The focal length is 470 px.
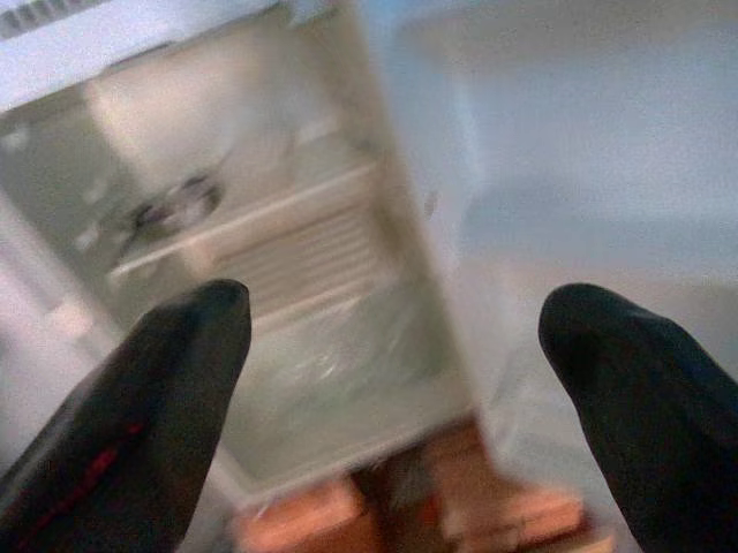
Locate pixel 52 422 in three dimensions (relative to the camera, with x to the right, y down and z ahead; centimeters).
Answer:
(-4.2, 1.9, 6.1)

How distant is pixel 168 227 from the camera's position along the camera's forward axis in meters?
0.591

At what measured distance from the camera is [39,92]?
492 mm

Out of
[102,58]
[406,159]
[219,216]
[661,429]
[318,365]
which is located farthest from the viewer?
[318,365]

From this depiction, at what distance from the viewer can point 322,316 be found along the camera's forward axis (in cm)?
67.5

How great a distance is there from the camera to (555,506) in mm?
656

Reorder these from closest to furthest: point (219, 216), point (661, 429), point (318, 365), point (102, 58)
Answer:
1. point (661, 429)
2. point (102, 58)
3. point (219, 216)
4. point (318, 365)

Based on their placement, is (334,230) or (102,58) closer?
(102,58)

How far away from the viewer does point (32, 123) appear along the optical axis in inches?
21.09

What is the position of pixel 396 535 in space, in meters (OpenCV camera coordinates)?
(0.041, 0.443, 0.813)

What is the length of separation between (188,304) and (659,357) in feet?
0.238

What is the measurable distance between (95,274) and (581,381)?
0.584 metres

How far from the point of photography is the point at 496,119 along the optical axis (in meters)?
0.384

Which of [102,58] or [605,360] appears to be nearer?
[605,360]

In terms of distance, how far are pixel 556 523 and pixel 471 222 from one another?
0.516 m

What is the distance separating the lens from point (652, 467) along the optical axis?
2.67 inches

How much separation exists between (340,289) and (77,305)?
1.002 feet

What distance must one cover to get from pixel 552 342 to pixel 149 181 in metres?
0.777

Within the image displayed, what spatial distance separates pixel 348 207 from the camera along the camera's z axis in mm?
783

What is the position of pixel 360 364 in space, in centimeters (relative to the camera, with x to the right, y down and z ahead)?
(-1.9, 13.4, 73.9)

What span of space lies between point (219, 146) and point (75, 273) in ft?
1.034

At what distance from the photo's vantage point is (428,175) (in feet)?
1.178

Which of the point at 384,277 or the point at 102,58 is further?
the point at 384,277
